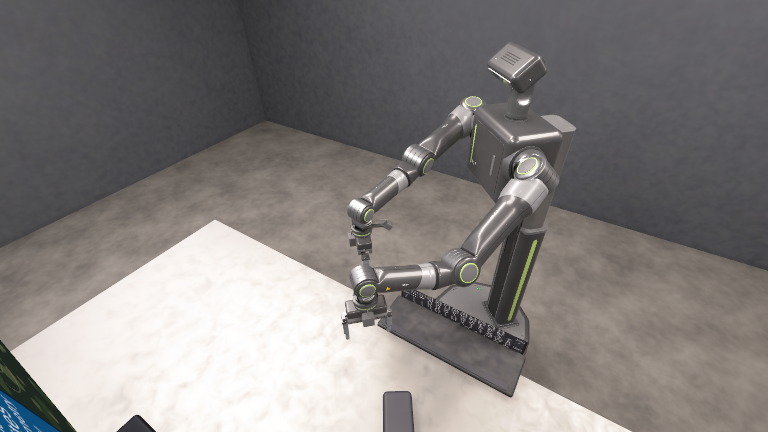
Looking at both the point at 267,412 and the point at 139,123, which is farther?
the point at 139,123

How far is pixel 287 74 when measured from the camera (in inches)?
154.64

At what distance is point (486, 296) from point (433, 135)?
1.124 m

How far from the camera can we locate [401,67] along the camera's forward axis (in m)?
3.145

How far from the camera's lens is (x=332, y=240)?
9.144 ft

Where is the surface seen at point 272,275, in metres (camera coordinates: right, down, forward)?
(-0.474, 0.253, 1.528)

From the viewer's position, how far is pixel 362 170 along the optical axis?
3585 millimetres

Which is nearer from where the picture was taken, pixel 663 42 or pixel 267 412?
pixel 267 412

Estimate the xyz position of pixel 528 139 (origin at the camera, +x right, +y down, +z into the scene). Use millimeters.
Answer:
(438, -232, 1091)

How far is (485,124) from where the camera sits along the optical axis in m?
1.222

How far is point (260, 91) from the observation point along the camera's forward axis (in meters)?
4.319

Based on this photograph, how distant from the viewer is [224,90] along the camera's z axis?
394.9 centimetres

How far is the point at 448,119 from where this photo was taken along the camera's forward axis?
1.335m

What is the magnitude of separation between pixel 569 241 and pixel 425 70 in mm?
1802

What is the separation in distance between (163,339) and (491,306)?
1.483 metres

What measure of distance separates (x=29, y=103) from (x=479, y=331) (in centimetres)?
348.5

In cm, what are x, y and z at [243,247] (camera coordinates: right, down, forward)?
(-65.1, 14.6, 166.5)

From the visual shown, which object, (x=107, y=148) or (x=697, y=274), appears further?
(x=107, y=148)

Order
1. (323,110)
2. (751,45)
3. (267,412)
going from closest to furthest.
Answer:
(267,412), (751,45), (323,110)

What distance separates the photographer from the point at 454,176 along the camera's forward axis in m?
3.466

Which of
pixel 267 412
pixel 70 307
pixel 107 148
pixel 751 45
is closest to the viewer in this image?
pixel 267 412

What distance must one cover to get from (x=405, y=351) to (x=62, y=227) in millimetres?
3238

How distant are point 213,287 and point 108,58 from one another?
8.818 ft
